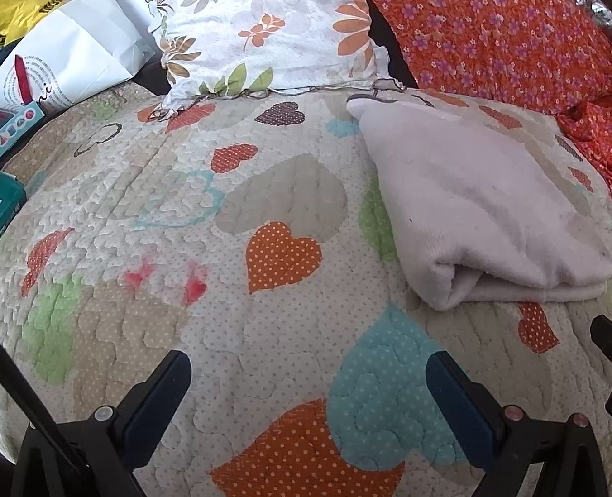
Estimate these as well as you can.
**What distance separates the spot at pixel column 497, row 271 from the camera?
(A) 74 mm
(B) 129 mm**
B

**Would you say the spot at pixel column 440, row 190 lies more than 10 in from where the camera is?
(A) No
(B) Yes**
A

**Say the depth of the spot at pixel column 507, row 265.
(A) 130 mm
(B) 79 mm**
A

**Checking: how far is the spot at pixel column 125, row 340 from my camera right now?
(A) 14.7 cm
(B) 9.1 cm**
A

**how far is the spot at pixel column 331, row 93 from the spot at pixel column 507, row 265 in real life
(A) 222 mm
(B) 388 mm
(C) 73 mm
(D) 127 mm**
B

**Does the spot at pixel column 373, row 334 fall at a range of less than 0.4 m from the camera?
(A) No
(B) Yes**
B

